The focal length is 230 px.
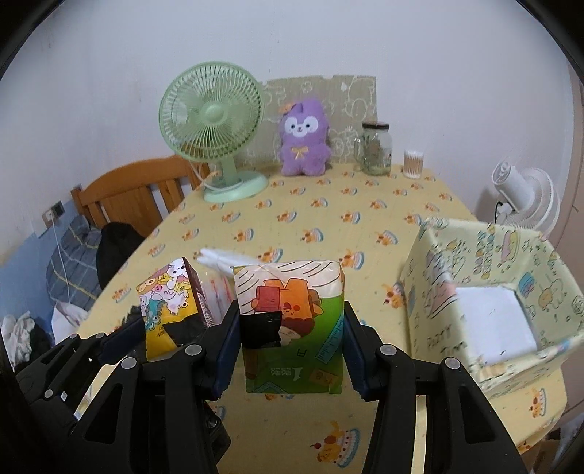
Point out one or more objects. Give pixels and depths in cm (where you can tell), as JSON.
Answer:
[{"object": "counter", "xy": [329, 204], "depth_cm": 43.7}, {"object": "patterned box", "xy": [485, 288]}, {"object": "green tissue pack", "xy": [292, 321], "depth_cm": 10.1}]

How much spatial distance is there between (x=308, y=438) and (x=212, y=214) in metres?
0.447

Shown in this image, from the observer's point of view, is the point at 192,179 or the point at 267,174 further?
the point at 192,179

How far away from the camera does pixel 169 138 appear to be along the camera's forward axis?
358 millimetres

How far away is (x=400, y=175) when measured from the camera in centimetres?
54.0

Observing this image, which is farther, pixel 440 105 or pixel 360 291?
pixel 440 105

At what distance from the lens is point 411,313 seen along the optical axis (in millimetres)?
192

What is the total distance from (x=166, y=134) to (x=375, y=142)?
1.573ft

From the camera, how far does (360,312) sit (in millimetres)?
233

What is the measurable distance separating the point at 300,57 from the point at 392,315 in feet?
2.174

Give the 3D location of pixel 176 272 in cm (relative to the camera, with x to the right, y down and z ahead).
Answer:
(-8.3, 1.6, 14.8)

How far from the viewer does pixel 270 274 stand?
105mm

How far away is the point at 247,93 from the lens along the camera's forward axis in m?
0.364

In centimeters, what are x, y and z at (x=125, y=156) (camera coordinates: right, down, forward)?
(-68.6, -39.0, 69.0)

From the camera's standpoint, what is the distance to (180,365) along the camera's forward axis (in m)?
0.066

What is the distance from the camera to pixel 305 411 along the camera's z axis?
15.6 centimetres

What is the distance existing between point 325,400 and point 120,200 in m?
1.096
